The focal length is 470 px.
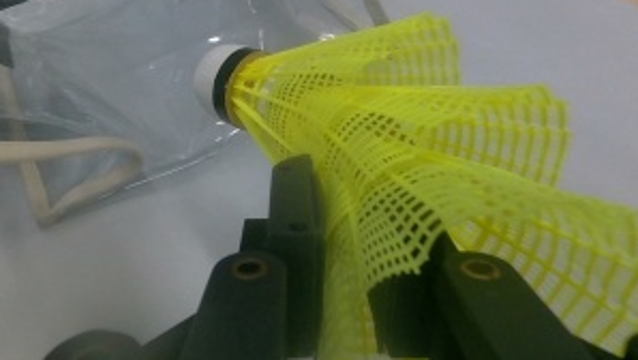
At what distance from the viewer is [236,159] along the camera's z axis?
0.896 ft

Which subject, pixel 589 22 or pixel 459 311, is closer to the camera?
pixel 459 311

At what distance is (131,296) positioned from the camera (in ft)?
0.752

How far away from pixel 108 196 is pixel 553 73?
27.7 cm

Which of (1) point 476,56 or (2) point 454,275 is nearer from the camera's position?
(2) point 454,275

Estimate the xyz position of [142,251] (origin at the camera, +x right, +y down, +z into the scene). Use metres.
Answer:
(-0.094, 0.038, 0.244)

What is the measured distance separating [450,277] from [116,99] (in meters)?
0.300

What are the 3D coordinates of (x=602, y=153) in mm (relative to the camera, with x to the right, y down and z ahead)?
(149, -14, 251)

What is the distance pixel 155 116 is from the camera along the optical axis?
300 mm

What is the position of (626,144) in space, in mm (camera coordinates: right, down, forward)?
(162, -19, 253)

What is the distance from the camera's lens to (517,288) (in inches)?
2.74

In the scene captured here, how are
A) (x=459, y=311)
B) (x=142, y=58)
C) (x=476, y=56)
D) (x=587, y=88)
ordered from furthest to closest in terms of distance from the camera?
(x=142, y=58)
(x=476, y=56)
(x=587, y=88)
(x=459, y=311)

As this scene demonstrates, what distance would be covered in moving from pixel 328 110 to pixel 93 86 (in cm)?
27.2

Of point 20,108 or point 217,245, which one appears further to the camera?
point 20,108

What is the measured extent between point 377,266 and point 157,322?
6.86 inches

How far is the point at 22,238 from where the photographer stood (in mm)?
256

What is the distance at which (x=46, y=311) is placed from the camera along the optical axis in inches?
9.00

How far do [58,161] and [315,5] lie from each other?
8.44 inches

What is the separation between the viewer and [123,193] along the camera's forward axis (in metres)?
0.267

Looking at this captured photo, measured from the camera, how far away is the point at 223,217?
0.251 metres

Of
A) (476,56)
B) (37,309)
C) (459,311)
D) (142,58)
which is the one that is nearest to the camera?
(459,311)

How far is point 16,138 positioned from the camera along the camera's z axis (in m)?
0.288

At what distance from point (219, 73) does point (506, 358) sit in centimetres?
13.0
